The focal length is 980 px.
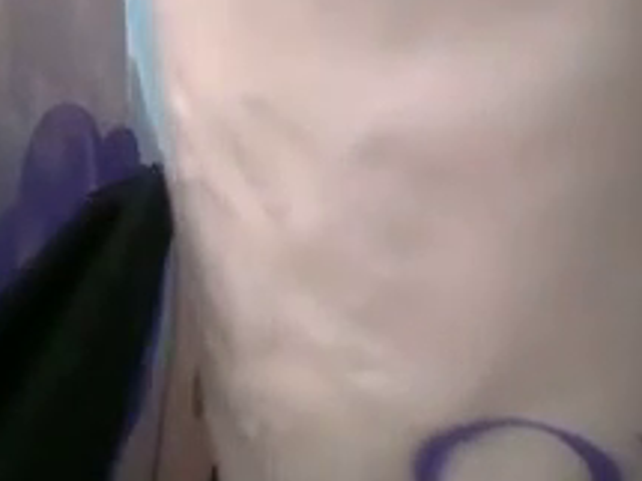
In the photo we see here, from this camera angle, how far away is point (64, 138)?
153 mm

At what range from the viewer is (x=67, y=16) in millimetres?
154

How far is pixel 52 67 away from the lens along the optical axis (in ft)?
0.49

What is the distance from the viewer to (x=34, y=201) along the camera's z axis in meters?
0.14
